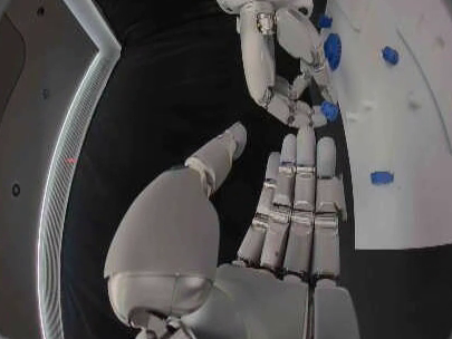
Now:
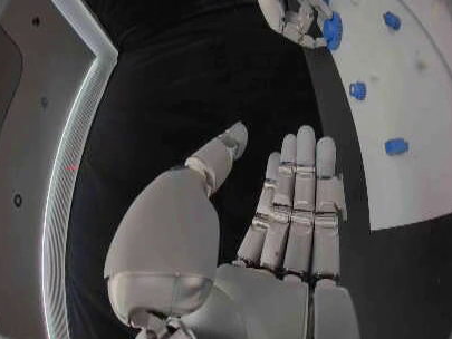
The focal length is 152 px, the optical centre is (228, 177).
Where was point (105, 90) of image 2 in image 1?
[106, 85]
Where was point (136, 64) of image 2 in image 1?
[139, 61]
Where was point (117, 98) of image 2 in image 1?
[118, 94]
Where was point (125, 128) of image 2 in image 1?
[125, 125]
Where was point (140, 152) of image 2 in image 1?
[139, 150]
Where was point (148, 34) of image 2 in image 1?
[152, 31]
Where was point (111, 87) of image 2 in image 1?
[112, 82]
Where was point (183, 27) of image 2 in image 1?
[187, 27]
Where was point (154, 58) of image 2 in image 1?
[157, 57]
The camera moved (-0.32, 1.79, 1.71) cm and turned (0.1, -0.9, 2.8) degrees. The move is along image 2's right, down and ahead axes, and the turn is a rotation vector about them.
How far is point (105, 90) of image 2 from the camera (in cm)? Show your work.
In image 1: (106, 85)
Lens distortion: too large to triangulate
Estimated depth ≈ 120.2 cm
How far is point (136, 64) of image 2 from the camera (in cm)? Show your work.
In image 1: (139, 61)
Lens distortion: too large to triangulate
Estimated depth ≈ 112.4 cm
